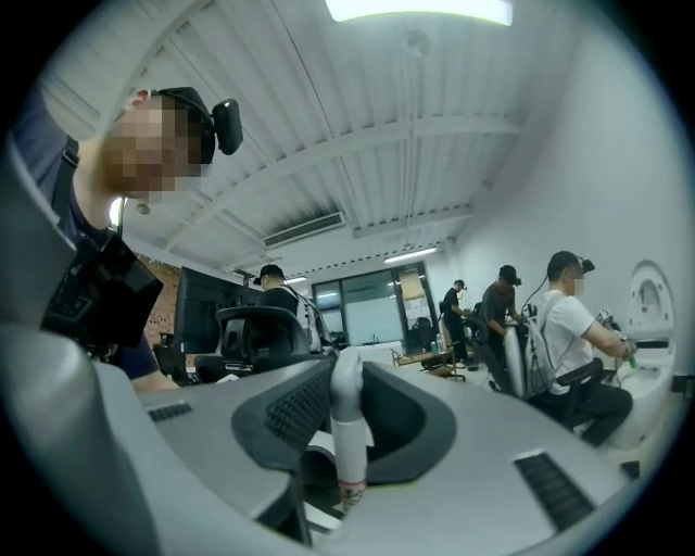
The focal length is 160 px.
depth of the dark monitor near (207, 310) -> 1.2m.
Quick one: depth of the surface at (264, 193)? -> 2.0m.
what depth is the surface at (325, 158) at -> 1.4m.
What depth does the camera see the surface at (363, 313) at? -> 4.4m.
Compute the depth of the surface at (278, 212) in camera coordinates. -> 2.4m.
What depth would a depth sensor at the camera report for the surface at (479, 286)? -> 2.9m.
